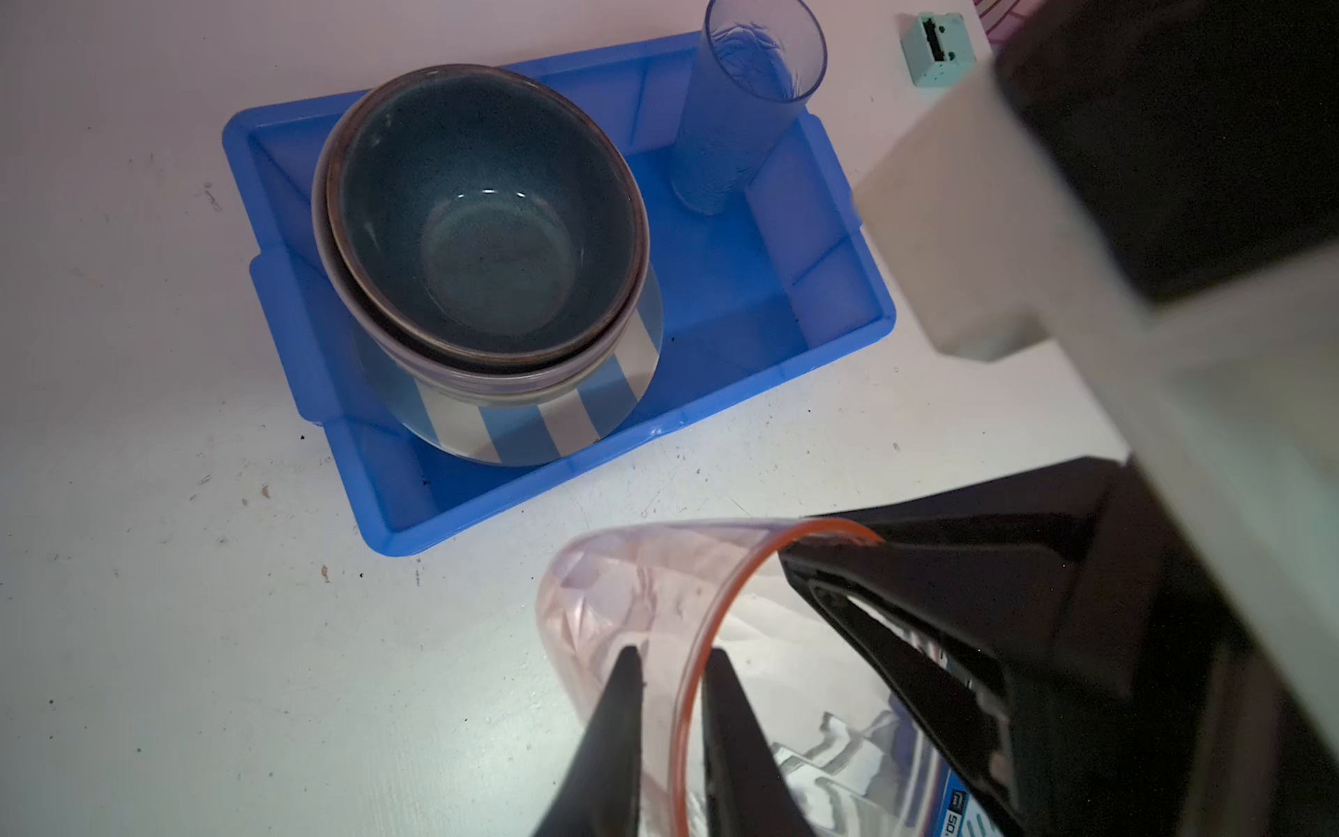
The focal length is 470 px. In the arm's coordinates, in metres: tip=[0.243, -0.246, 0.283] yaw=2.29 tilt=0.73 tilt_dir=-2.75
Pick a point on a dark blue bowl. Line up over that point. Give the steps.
Dark blue bowl: at (481, 190)
Spot straight below the gripper: (669, 681)
Error right in the picture ≈ -0.066 m
Error up in the picture ≈ 0.207 m
Picture right, in the arm's axes = (cos(yaw), sin(yaw)) = (cos(2.29), sin(2.29)) = (-0.659, 0.752)
Picture up, in the arm's axes = (-sin(yaw), cos(yaw)) = (-0.752, -0.659)
Move = error right * picture right + error up * picture up = -0.066 * (-0.659, 0.752) + 0.207 * (-0.752, -0.659) = (-0.112, -0.186) m
Target = tip + move = (0.243, -0.246) + (-0.112, -0.186) = (0.131, -0.432) m
Length of the move = sqrt((-0.112)^2 + (-0.186)^2) = 0.217 m
Lined up to begin with (within 0.02 m)? 0.217 >= 0.02, so no
